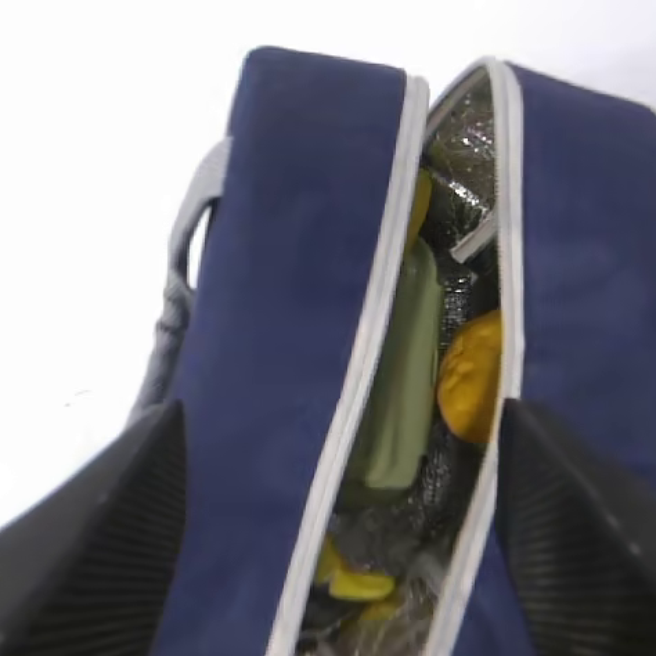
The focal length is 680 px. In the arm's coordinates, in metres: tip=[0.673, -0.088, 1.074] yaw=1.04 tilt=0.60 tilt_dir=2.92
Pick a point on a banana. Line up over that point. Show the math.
Banana: pixel (361, 583)
Where the gripper would land: (417, 419)
Error right in the image ~ -0.023 m
Error up in the image ~ -0.066 m
Image right, in the arm's axes = (cos(yaw), sin(yaw)) = (cos(1.04), sin(1.04)) = (0.506, 0.862)
Image up, in the arm's axes = (-sin(yaw), cos(yaw)) = (-0.862, 0.506)
Move = error right * image right + error up * image up = -0.023 * (0.506, 0.862) + (-0.066) * (-0.862, 0.506) = (0.045, -0.053) m
Target = tip + move = (0.673, -0.088) + (0.045, -0.053) = (0.718, -0.141) m
Length of the move = sqrt(0.045**2 + (-0.053)**2) = 0.070 m
Lined up already (within 0.02 m)? 0.070 >= 0.02, so no
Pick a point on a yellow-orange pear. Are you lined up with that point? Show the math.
Yellow-orange pear: pixel (472, 378)
Where the gripper would land: (417, 419)
Error right in the image ~ 0.026 m
Error up in the image ~ 0.020 m
Image right, in the arm's axes = (cos(yaw), sin(yaw)) = (cos(1.04), sin(1.04)) = (0.506, 0.862)
Image up, in the arm's axes = (-sin(yaw), cos(yaw)) = (-0.862, 0.506)
Move = error right * image right + error up * image up = 0.026 * (0.506, 0.862) + 0.020 * (-0.862, 0.506) = (-0.004, 0.033) m
Target = tip + move = (0.673, -0.088) + (-0.004, 0.033) = (0.669, -0.055) m
Length of the move = sqrt((-0.004)**2 + 0.033**2) = 0.033 m
Lined up (within 0.02 m)? 0.033 >= 0.02, so no
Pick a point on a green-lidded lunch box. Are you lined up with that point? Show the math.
Green-lidded lunch box: pixel (403, 375)
Where the gripper would land: (417, 419)
Error right in the image ~ -0.007 m
Error up in the image ~ 0.022 m
Image right, in the arm's axes = (cos(yaw), sin(yaw)) = (cos(1.04), sin(1.04)) = (0.506, 0.862)
Image up, in the arm's axes = (-sin(yaw), cos(yaw)) = (-0.862, 0.506)
Move = error right * image right + error up * image up = -0.007 * (0.506, 0.862) + 0.022 * (-0.862, 0.506) = (-0.023, 0.005) m
Target = tip + move = (0.673, -0.088) + (-0.023, 0.005) = (0.650, -0.083) m
Length of the move = sqrt((-0.023)**2 + 0.005**2) = 0.024 m
Lined up (within 0.02 m)? 0.024 >= 0.02, so no
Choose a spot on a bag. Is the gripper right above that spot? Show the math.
Bag: pixel (292, 277)
Where the gripper would land: (417, 419)
Error right in the image ~ -0.026 m
Error up in the image ~ 0.046 m
Image right, in the arm's axes = (cos(yaw), sin(yaw)) = (cos(1.04), sin(1.04)) = (0.506, 0.862)
Image up, in the arm's axes = (-sin(yaw), cos(yaw)) = (-0.862, 0.506)
Move = error right * image right + error up * image up = -0.026 * (0.506, 0.862) + 0.046 * (-0.862, 0.506) = (-0.053, 0.001) m
Target = tip + move = (0.673, -0.088) + (-0.053, 0.001) = (0.620, -0.087) m
Length of the move = sqrt((-0.053)**2 + 0.001**2) = 0.053 m
Lined up (within 0.02 m)? 0.053 >= 0.02, so no
